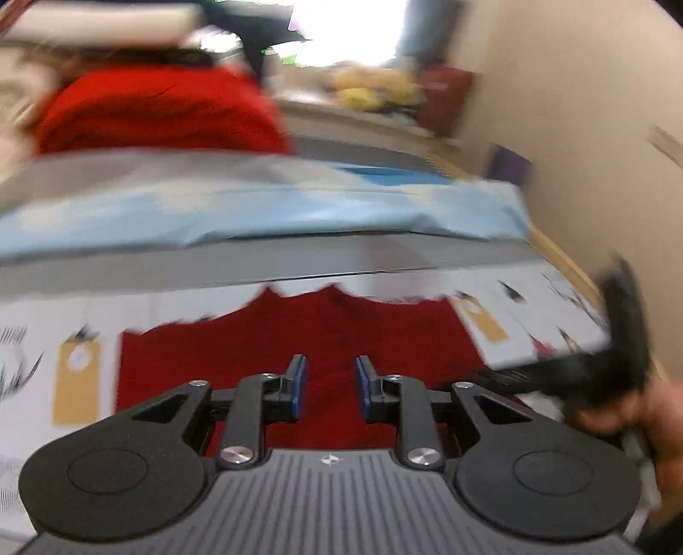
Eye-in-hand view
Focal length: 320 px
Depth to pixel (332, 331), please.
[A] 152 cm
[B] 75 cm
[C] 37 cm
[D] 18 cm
[C] 37 cm
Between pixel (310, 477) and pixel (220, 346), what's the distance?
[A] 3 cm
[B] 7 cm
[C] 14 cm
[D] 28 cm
[D] 28 cm
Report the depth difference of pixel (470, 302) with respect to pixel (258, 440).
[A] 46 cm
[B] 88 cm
[A] 46 cm
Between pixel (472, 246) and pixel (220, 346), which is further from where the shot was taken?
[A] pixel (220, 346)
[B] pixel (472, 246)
[B] pixel (472, 246)
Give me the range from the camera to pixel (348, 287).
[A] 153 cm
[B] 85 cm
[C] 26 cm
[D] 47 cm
[D] 47 cm
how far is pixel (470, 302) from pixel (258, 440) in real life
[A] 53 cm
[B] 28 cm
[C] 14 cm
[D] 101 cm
[A] 53 cm
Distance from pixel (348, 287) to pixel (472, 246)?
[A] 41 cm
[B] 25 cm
[A] 41 cm
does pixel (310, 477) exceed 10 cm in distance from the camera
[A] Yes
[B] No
[B] No
